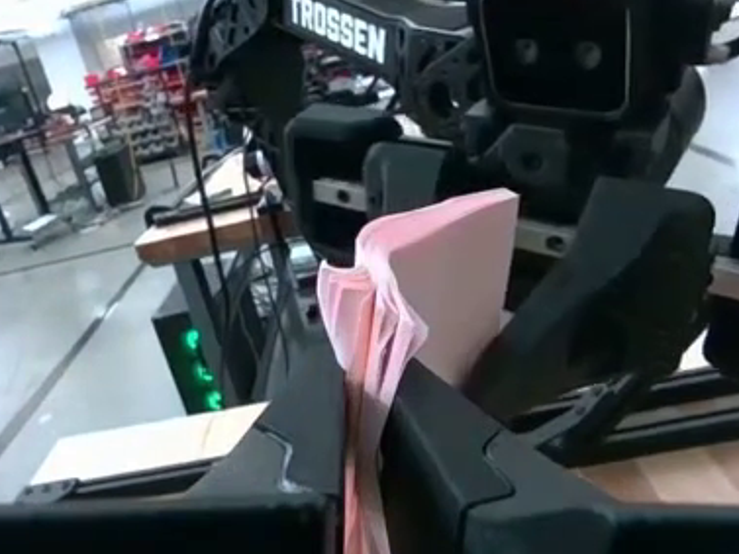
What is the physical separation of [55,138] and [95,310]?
2.293 meters

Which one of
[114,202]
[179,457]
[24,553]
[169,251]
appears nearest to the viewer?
[24,553]

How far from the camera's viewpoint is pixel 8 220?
5.036m

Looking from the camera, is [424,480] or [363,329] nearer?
[424,480]

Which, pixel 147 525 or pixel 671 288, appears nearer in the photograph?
pixel 147 525

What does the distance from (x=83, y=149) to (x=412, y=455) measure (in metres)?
5.910

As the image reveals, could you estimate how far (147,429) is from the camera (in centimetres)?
69.0

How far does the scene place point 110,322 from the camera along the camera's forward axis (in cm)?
331.0

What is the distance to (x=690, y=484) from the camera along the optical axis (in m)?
0.484

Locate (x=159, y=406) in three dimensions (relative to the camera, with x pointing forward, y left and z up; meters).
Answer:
(2.435, 0.825, -0.508)

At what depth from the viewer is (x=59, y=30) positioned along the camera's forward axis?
4.890 m

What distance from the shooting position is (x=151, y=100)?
17.122ft

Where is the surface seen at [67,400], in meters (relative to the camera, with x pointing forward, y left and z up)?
(2.605, 1.288, -0.527)

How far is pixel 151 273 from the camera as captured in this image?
12.715 feet

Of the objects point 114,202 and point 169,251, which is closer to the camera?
point 169,251

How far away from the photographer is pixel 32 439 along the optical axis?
7.795 ft

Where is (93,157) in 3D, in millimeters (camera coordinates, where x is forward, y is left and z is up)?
(5239, 2369, 1024)

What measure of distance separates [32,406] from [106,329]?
66.2cm

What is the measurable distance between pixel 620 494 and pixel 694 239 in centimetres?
37.3

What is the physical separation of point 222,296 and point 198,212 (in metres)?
0.253

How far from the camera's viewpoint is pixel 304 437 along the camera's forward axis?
7.2 cm

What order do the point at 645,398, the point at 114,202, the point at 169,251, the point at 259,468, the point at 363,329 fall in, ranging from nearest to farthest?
the point at 259,468, the point at 363,329, the point at 645,398, the point at 169,251, the point at 114,202

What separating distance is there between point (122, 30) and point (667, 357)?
564.6 centimetres
